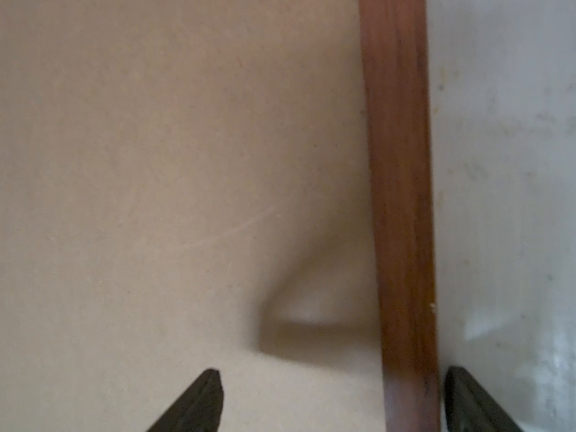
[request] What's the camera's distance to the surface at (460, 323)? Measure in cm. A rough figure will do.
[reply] about 9 centimetres
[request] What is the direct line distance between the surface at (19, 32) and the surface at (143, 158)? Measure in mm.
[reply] about 73 millimetres
